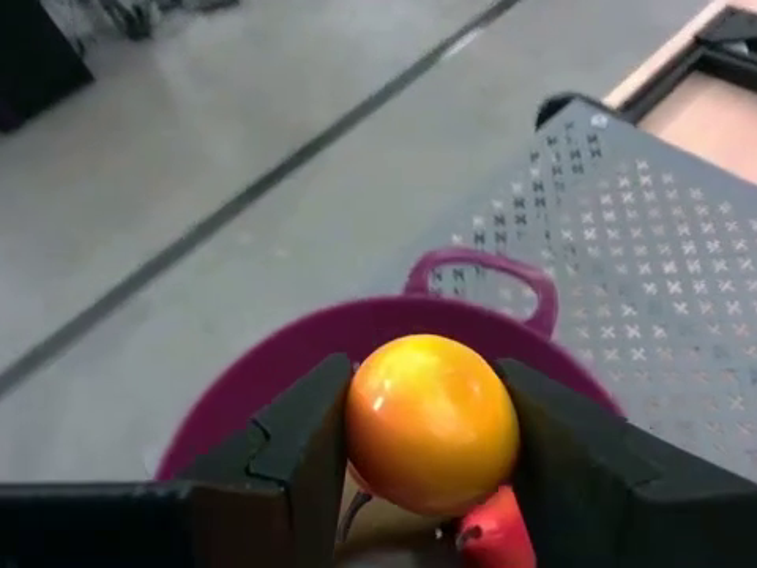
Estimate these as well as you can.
toward the purple colander bowl near 223,414, the camera-relative depth direction for the orange fruit near 431,425: farther
Moving the purple colander bowl near 223,414 over to the orange fruit near 431,425 requires a horizontal shift in the frame to the right.
